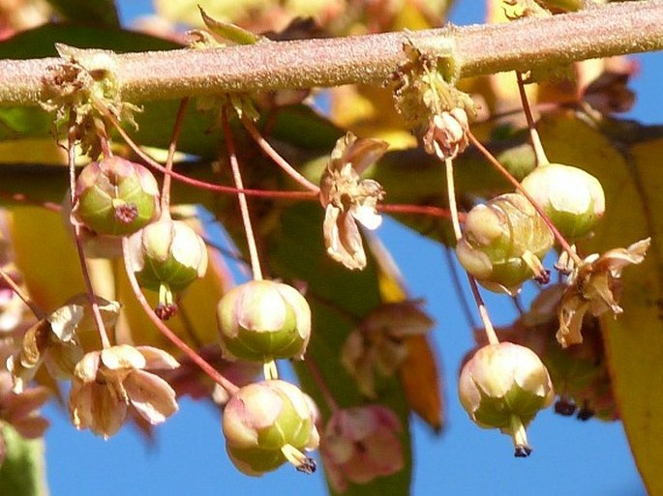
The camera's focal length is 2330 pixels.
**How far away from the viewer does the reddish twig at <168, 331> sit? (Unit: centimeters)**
Depth: 15.9 centimeters.

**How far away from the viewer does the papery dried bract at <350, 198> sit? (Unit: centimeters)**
Depth: 15.8 centimeters.

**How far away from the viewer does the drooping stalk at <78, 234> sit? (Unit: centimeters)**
Depth: 15.9 centimeters.

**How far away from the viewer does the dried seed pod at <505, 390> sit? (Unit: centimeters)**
Depth: 16.0 centimeters.

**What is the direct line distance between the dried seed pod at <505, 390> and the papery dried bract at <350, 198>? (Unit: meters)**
Estimated: 0.017 meters.

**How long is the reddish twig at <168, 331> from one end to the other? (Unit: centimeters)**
Somewhere around 1.3 centimeters.

